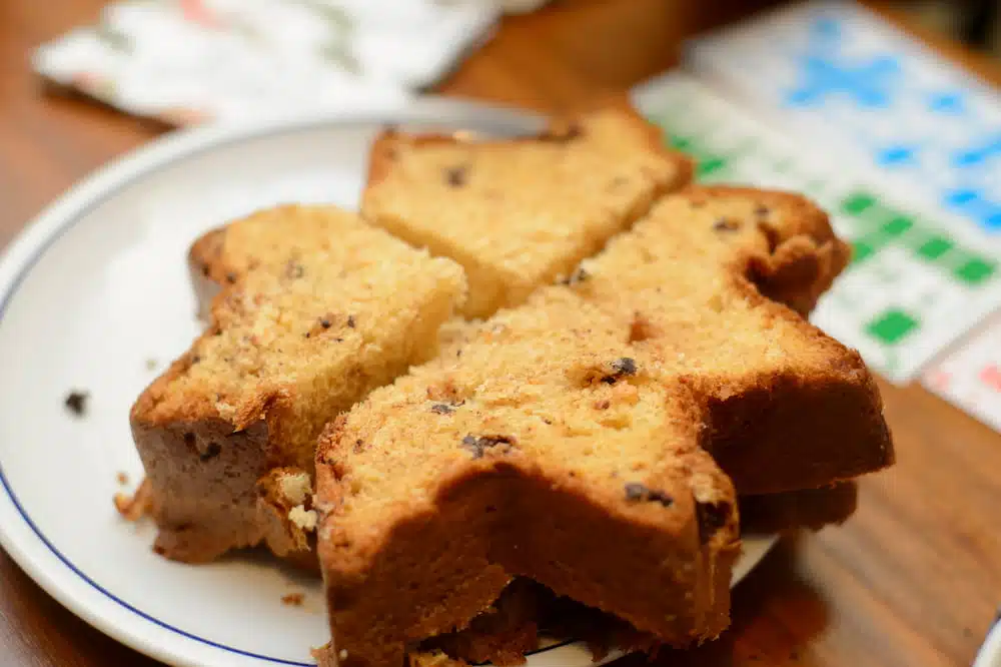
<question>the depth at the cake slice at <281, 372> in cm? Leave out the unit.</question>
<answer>31.5</answer>
